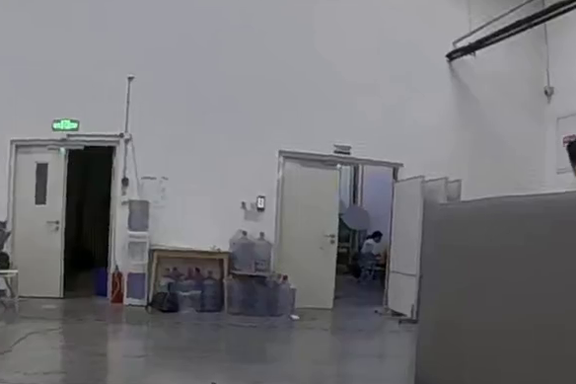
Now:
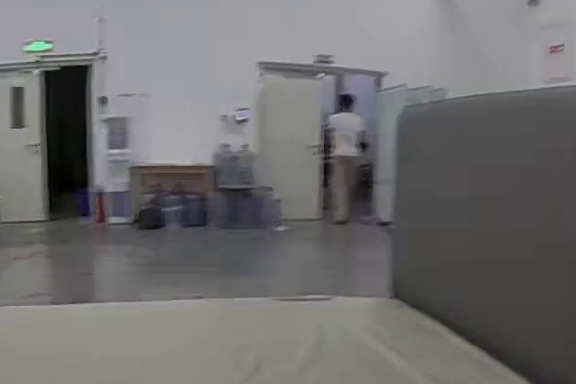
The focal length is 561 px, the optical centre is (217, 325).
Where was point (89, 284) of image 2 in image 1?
[103, 365]
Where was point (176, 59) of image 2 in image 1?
[198, 145]
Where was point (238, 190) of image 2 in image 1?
[253, 277]
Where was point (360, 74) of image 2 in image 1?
[378, 165]
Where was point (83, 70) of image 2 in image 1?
[107, 151]
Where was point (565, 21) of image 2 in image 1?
out of view
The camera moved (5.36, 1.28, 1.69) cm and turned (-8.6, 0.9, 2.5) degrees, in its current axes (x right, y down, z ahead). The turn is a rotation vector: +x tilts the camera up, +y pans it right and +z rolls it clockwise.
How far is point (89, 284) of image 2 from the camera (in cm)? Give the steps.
In image 1: (103, 365)
Lens distortion: small
Without the rotation = (103, 365) rotated by (8.6, -0.9, -2.5) degrees = (94, 286)
Parallax in x = 94 − 89 = 5 px, too small to triangulate
Estimated depth ≈ 405.4 cm
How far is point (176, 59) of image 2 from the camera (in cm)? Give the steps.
In image 1: (198, 145)
Lens distortion: too large to triangulate
Estimated depth ≈ 674.1 cm
